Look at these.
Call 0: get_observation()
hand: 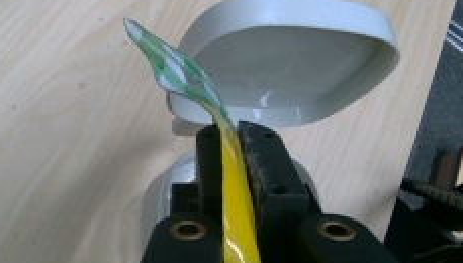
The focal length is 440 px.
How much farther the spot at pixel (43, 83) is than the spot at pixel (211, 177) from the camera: 0.184 m.
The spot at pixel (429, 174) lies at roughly 1.147 m from the camera.
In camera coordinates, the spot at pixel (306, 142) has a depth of 0.328 m.
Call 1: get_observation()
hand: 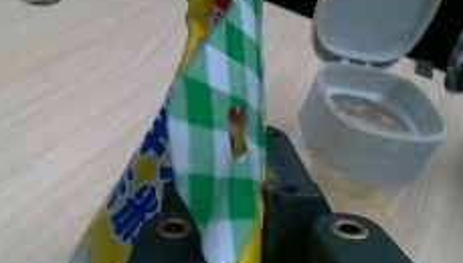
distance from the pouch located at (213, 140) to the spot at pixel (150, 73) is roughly 0.375 m
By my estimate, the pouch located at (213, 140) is 0.067 m from the camera.
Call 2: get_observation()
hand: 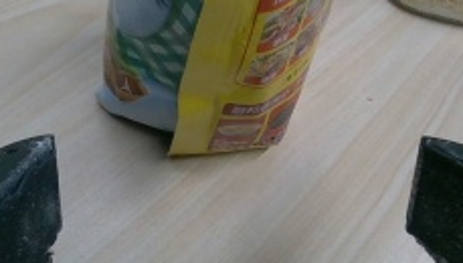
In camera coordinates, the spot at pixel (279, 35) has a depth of 0.124 m.
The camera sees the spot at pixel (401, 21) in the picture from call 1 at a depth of 0.300 m.
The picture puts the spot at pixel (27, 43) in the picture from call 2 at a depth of 0.196 m.
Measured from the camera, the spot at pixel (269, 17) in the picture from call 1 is 0.604 m away.
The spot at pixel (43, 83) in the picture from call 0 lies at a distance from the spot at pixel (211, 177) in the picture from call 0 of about 0.221 m.
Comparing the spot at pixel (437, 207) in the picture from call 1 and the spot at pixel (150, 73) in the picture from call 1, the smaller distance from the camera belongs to the spot at pixel (437, 207) in the picture from call 1.
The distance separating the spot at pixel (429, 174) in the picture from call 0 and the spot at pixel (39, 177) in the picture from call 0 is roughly 1.084 m.
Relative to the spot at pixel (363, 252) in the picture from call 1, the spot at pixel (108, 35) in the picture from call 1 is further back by 0.402 m.
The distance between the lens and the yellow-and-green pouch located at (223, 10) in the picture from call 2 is 0.113 m.
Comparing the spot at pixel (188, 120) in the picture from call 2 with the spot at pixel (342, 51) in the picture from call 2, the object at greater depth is the spot at pixel (342, 51) in the picture from call 2.
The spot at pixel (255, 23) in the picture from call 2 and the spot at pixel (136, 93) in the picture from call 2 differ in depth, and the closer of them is the spot at pixel (255, 23) in the picture from call 2.
